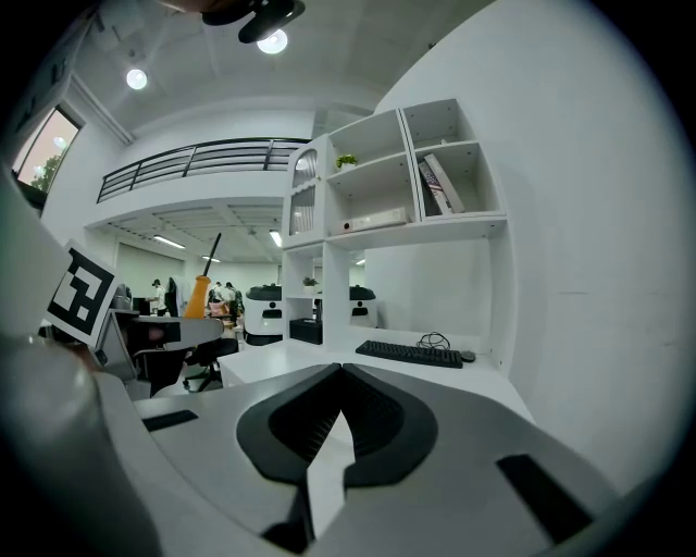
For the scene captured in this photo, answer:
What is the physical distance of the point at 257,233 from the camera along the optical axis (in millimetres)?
3065

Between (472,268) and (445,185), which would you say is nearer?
(445,185)

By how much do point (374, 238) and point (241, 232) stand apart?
3.34 metres

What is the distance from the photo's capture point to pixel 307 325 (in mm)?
772

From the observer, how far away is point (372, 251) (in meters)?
1.72

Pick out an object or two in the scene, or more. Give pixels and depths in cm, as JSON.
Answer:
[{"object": "black keyboard", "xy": [410, 350], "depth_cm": 63.1}]

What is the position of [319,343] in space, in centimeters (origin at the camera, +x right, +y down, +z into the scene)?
(-12.9, 27.8, 74.6)

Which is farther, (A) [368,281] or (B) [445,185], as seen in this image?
(A) [368,281]

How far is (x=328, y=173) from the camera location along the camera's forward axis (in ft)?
2.31

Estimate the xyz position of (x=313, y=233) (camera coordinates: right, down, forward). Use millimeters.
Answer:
(-146, -230, 707)

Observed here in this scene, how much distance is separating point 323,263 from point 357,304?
84.3cm

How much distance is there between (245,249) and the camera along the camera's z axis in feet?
12.15

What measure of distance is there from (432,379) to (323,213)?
750 mm

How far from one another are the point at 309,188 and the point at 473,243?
0.88 meters

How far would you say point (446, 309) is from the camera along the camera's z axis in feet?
2.94

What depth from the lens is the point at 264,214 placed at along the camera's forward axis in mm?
2574

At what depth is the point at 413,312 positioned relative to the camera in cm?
118.2
